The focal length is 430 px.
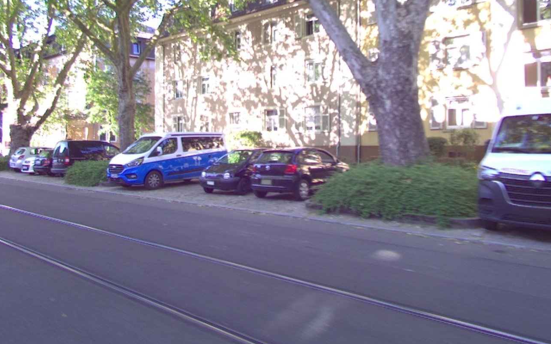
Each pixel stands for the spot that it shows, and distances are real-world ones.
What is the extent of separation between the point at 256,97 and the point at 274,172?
17988 millimetres

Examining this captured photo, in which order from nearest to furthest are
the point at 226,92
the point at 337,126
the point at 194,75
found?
the point at 337,126, the point at 226,92, the point at 194,75

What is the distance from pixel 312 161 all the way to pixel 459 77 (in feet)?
40.7

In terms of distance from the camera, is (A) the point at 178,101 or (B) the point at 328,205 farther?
(A) the point at 178,101

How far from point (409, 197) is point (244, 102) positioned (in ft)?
72.7

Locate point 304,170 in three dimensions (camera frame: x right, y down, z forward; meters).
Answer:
(0.79, -0.06, 11.71)

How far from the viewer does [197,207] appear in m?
11.7

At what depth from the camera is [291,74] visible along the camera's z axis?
27072mm

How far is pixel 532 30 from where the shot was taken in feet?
61.6

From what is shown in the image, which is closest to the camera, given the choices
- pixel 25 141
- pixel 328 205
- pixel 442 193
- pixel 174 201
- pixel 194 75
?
pixel 442 193

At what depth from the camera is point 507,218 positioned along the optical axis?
7186mm

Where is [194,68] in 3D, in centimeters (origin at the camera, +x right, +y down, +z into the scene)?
(-640, -790, 3303)

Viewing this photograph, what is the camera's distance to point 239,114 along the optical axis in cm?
3034

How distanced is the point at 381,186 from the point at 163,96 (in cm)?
2967

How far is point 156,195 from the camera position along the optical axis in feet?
46.0

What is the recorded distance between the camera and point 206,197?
42.9ft

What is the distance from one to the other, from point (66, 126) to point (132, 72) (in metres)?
32.7

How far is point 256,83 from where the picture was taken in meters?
29.0

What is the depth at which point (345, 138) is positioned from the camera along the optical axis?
24.7m

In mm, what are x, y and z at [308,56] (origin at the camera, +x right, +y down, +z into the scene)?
(2054, -6911, 26101)

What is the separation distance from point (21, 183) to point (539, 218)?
20653 millimetres

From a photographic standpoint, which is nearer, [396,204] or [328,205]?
[396,204]

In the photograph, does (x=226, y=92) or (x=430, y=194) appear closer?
(x=430, y=194)
